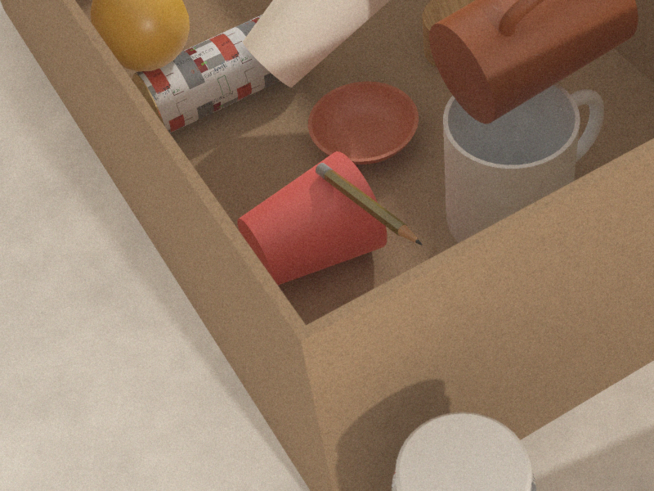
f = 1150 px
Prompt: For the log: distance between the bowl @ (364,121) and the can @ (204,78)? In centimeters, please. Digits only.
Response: 12.7

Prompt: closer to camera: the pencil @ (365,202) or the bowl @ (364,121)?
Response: pencil

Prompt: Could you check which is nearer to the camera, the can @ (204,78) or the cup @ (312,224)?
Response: cup

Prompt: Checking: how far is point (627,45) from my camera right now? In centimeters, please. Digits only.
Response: 90.0

